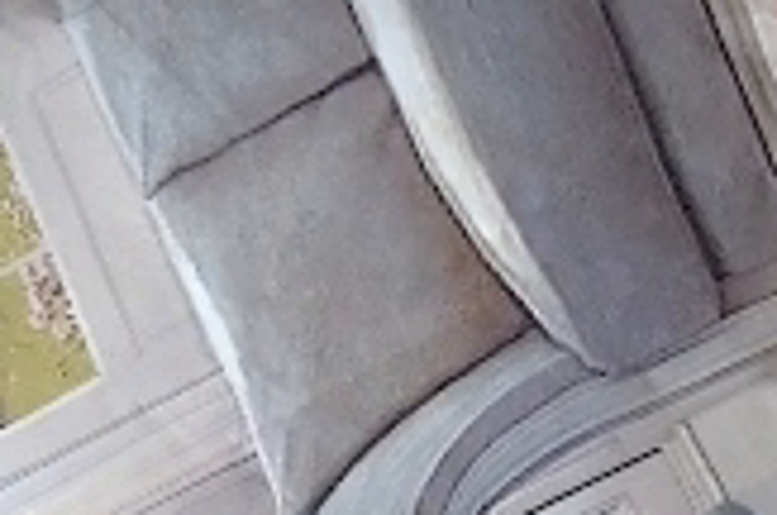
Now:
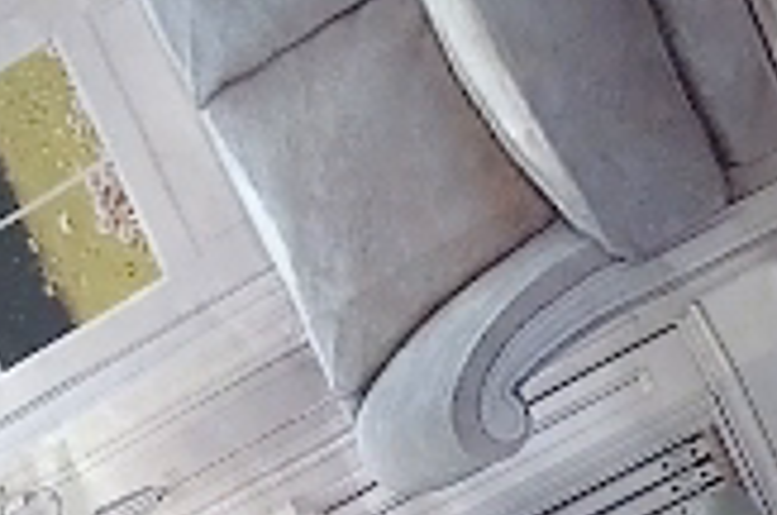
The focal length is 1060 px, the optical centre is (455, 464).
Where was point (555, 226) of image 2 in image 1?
[530, 335]
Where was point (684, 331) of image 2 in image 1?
[669, 456]
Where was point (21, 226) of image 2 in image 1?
out of view
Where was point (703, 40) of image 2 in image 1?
[695, 140]
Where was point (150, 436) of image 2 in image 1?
out of view
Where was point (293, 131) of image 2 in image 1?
[246, 224]
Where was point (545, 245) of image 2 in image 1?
[518, 356]
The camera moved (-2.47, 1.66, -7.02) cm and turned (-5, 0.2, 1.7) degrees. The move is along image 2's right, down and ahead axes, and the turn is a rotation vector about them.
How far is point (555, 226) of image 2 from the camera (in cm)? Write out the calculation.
In image 1: (530, 335)
Lens distortion: small, but non-square pixels can throw off triangulation
Depth: about 65.7 cm
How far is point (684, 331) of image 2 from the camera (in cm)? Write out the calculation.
In image 1: (669, 456)
Lens distortion: small, but non-square pixels can throw off triangulation
Depth: about 64.3 cm
